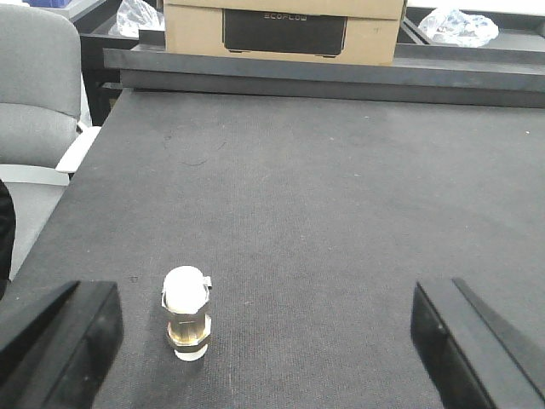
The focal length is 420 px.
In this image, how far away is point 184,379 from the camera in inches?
15.17

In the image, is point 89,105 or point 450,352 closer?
point 450,352

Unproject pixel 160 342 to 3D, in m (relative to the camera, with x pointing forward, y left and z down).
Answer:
(0.414, 0.101, 0.151)

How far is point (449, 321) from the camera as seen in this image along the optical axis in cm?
8.7

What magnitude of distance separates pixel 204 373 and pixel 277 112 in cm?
55.8

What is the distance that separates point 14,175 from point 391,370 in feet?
3.72

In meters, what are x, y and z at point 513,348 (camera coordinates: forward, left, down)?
(0.079, -0.047, 0.030)

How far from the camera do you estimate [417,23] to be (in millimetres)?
1751

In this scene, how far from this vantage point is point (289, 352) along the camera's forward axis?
1.358 ft

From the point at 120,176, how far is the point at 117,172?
14mm

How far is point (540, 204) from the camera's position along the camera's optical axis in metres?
0.64

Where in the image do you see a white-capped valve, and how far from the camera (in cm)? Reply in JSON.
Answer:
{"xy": [188, 311], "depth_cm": 35.8}

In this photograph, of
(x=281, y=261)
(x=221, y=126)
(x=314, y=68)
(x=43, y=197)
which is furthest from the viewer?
(x=43, y=197)

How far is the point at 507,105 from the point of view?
3.064 ft

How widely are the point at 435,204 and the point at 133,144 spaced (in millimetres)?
496

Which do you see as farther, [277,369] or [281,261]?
[281,261]

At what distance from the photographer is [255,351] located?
1.353 feet

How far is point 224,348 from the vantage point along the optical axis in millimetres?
412
